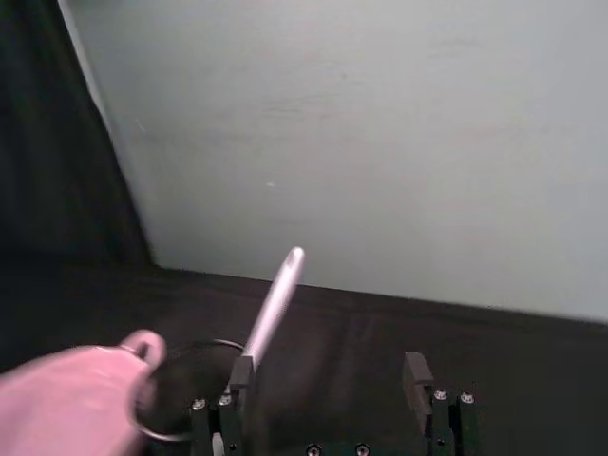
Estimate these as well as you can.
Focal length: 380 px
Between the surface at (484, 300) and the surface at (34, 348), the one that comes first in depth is the surface at (34, 348).
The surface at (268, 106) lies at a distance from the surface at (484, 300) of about 24 inches.
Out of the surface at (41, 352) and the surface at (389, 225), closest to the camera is the surface at (41, 352).
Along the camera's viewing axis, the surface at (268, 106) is 30 inches out.
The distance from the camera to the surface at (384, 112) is 27 inches.
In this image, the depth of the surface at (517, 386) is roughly 14 inches.
